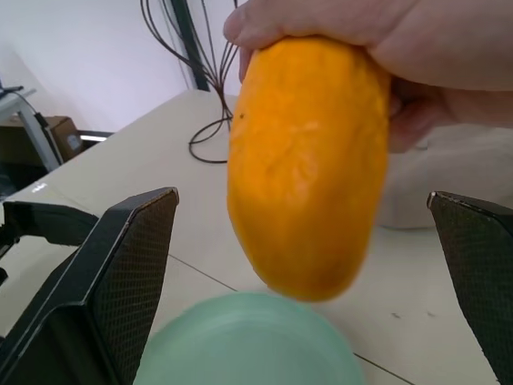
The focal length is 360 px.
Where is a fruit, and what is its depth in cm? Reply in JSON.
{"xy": [307, 164], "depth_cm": 9.0}
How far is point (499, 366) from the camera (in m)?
0.072
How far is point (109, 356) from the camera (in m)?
0.063
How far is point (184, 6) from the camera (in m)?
0.749
